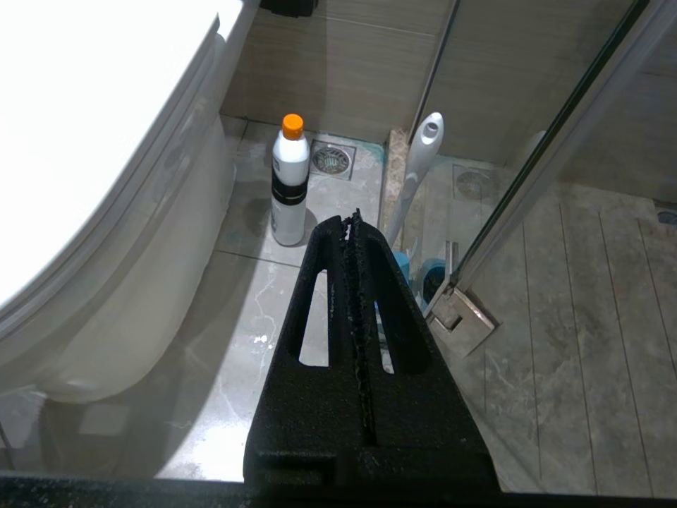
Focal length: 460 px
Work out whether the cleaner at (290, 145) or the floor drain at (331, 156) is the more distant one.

The floor drain.

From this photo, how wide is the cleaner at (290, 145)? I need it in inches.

2.2 inches.

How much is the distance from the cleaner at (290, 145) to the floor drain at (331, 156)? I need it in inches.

12.3 inches.

